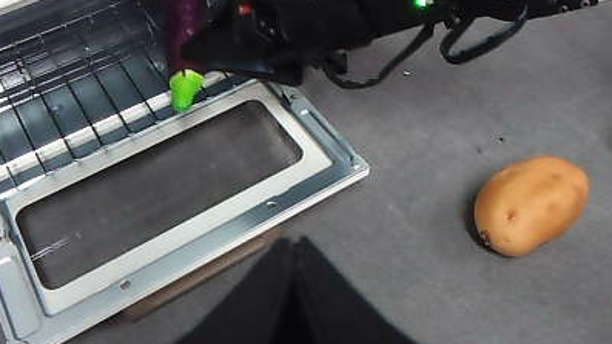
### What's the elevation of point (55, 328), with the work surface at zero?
Its height is 5.1 centimeters.

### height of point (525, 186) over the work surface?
It's 5.8 centimeters up.

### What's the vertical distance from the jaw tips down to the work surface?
The tips are 37.4 centimeters up.

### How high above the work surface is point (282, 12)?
It's 17.1 centimeters up.

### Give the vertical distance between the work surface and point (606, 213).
It's 0.0 centimeters up.

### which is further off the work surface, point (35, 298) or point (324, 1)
It's point (324, 1).

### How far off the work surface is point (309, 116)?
Its height is 4.2 centimeters.

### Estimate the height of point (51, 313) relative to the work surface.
Its height is 4.9 centimeters.

